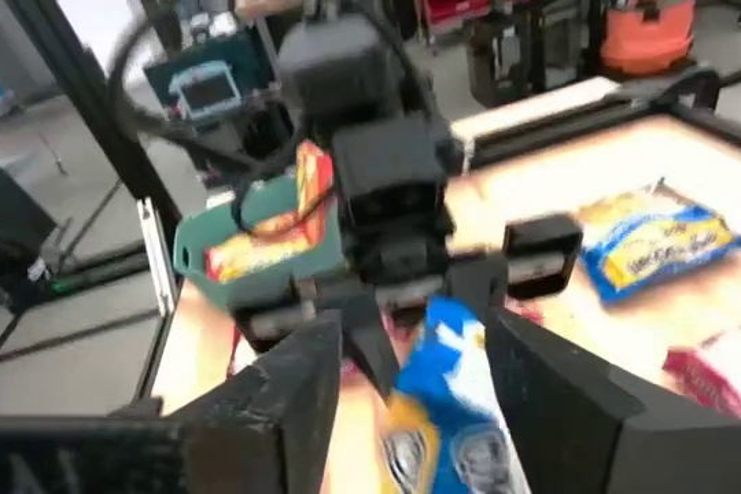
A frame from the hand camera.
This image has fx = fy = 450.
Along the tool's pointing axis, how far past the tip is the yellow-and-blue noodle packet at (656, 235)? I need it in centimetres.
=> 29.2
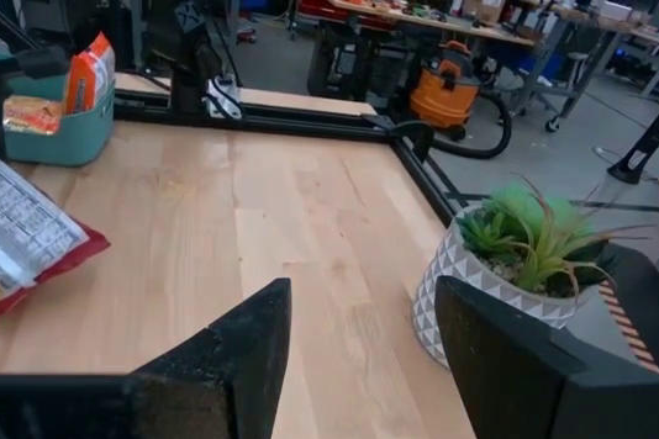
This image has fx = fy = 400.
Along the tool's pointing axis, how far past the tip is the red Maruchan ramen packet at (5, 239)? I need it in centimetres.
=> 19.8
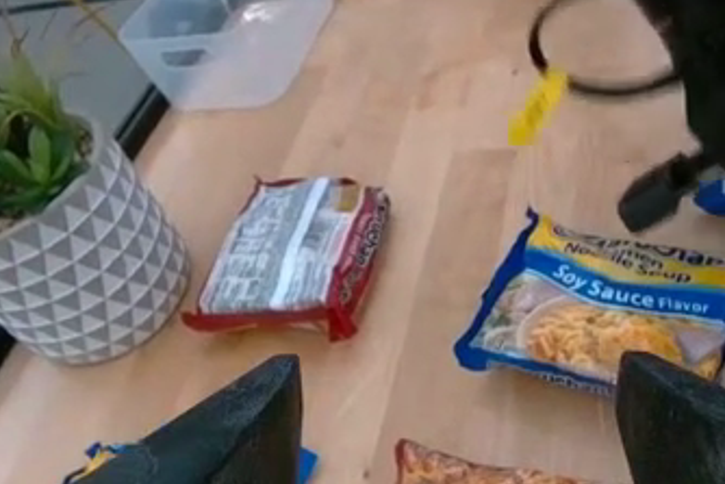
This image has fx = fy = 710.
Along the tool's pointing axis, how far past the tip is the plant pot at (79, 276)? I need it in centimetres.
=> 29.9
